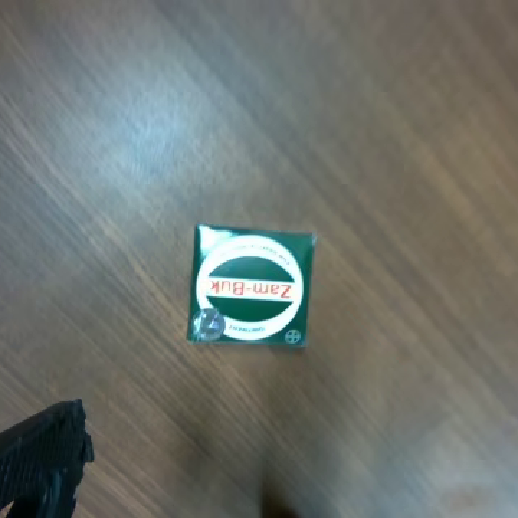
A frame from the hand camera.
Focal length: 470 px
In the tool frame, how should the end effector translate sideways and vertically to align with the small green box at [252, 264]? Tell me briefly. You'd move 0.032m to the left and 0.040m down.
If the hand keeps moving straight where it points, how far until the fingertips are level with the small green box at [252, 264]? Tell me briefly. 0.153m ahead.
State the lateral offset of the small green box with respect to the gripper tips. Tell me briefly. Close to 0.032m to the left.
